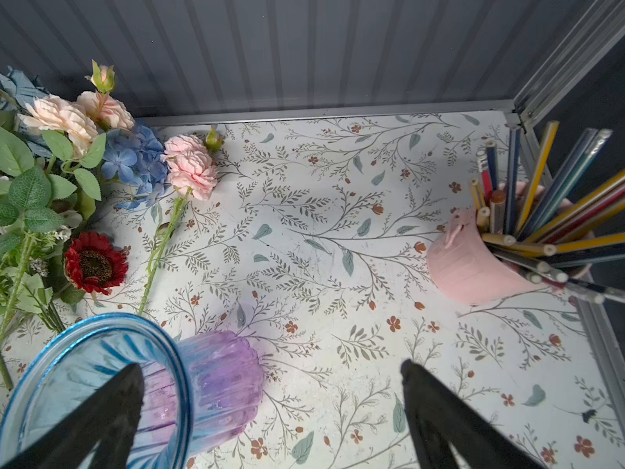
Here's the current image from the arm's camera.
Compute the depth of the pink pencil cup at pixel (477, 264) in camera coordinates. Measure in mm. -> Approx. 283 mm.
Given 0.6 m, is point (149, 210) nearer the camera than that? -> Yes.
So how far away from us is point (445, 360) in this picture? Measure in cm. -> Approx. 33.6 cm.
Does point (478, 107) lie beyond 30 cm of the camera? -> Yes.
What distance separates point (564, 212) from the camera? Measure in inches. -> Approx. 10.8 in.
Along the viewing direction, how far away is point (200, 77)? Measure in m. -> Approx. 0.432 m.
